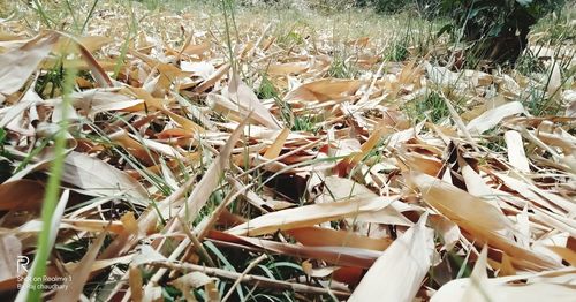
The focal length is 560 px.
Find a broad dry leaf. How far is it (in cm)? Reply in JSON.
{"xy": [310, 216], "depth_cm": 48.3}
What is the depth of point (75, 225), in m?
0.467
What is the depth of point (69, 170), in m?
0.526
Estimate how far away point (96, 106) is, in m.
0.666
